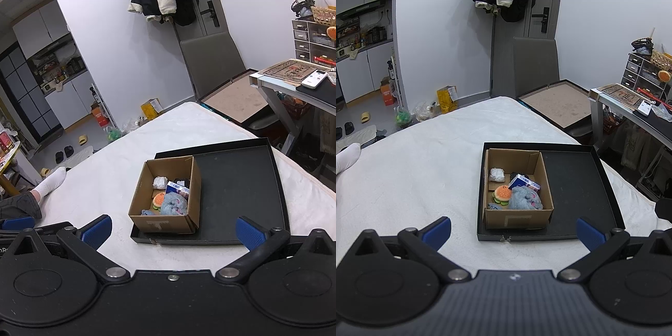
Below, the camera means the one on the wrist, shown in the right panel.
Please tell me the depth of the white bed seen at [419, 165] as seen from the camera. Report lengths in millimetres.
roughly 626mm
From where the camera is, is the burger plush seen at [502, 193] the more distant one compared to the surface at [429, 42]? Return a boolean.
false
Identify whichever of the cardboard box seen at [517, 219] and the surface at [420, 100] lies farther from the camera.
the surface at [420, 100]
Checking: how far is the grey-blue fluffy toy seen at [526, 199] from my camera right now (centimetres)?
roughly 45.0cm
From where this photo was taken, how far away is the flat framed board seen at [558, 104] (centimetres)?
roughly 97.0cm
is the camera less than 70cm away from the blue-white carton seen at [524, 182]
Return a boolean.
true
